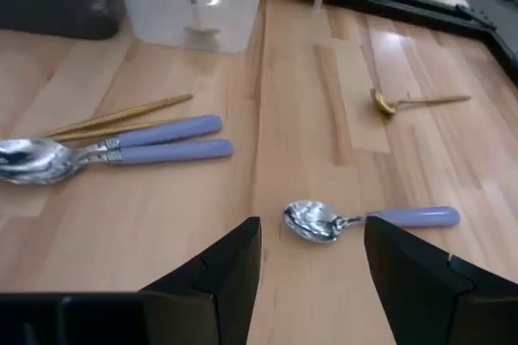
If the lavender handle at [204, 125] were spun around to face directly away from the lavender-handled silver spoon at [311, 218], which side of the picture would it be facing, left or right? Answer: left
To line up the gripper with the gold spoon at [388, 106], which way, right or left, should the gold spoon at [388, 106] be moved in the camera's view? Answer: left
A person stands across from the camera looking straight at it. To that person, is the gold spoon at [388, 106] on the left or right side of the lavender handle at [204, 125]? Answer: left
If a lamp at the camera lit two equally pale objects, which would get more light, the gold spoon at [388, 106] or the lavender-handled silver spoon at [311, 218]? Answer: the lavender-handled silver spoon
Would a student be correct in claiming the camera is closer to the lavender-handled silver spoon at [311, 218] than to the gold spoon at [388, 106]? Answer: yes
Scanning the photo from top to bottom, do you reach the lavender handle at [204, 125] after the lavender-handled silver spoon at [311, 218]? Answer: no
